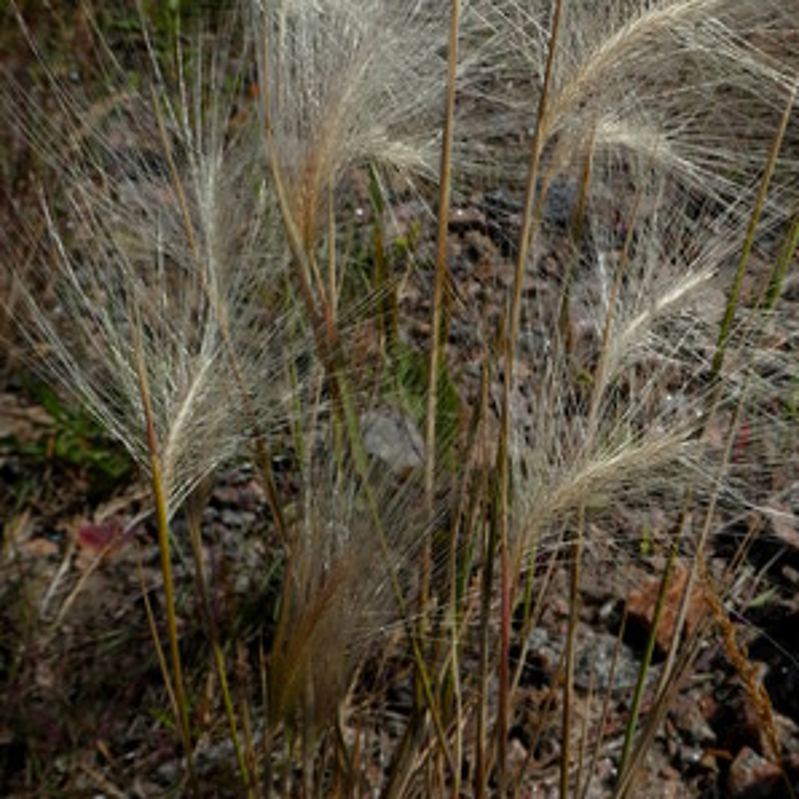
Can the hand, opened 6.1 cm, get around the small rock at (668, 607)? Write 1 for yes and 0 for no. 1
